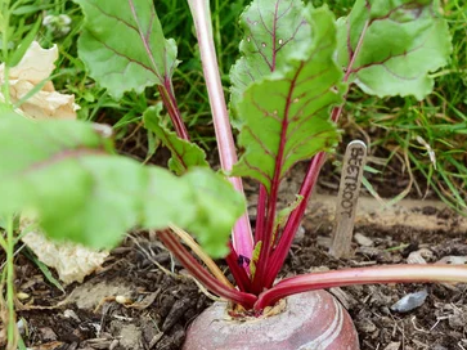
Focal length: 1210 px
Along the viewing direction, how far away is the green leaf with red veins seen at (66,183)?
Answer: 45.5 centimeters
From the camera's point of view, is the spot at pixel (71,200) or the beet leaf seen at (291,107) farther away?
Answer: the beet leaf seen at (291,107)
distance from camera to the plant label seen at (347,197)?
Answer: 74.2 centimeters
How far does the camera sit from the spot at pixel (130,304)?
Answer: 71.7 centimeters
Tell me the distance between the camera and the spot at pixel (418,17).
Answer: 62.0 centimeters
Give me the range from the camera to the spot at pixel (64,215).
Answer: 45.3 centimeters
